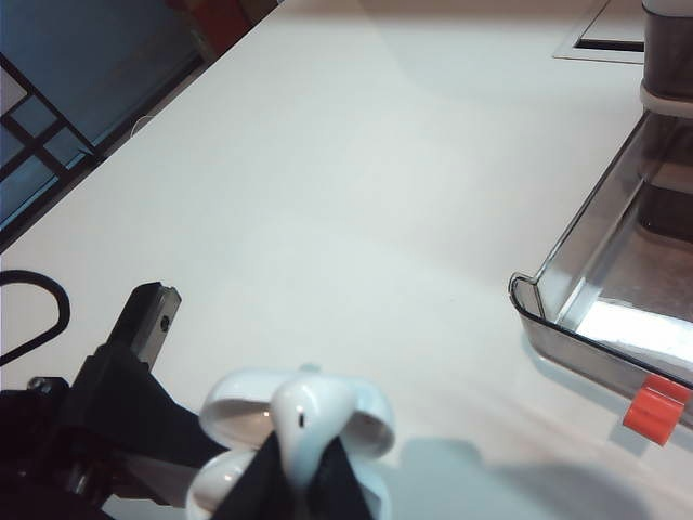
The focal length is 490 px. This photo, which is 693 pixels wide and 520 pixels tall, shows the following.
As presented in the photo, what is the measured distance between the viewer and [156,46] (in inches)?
108.12

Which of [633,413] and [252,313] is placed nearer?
[633,413]

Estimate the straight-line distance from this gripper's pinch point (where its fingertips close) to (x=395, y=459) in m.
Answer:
0.20

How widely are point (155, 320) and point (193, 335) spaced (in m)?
0.24

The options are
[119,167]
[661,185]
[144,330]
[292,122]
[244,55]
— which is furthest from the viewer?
[244,55]

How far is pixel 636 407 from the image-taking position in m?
0.18

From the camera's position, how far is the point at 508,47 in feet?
1.60

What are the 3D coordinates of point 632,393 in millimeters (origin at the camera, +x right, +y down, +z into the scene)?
(115, 56, 203)

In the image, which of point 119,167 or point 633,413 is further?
point 119,167

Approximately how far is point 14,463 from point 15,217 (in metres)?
2.78

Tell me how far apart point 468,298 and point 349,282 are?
0.309 feet

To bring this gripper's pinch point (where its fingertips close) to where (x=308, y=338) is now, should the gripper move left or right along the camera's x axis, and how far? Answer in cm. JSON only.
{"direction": "left", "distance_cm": 2.4}

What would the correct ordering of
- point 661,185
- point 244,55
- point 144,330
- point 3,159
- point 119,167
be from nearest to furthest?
point 144,330, point 661,185, point 119,167, point 244,55, point 3,159

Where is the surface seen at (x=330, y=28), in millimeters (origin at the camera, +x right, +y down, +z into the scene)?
(-30, -312, 672)

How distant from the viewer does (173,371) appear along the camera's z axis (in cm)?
39.2

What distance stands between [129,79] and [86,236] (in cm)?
249.7

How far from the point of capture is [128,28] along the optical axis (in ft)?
8.57

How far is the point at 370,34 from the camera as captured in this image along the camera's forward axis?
618 millimetres

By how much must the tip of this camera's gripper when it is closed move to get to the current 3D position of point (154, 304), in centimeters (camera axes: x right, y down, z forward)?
(-6.6, -2.0, 9.1)

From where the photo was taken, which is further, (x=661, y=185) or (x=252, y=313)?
(x=252, y=313)

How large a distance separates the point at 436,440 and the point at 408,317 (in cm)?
8.6

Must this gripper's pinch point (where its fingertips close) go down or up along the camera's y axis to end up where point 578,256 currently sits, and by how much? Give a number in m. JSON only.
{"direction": "up", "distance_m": 0.038}

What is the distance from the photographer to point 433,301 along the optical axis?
33.9 centimetres

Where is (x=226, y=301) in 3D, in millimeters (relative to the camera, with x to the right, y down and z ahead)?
(-107, 37, 418)

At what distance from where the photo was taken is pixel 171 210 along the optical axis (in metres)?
0.54

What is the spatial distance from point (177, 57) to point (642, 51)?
9.550 ft

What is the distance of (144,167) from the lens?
0.63 meters
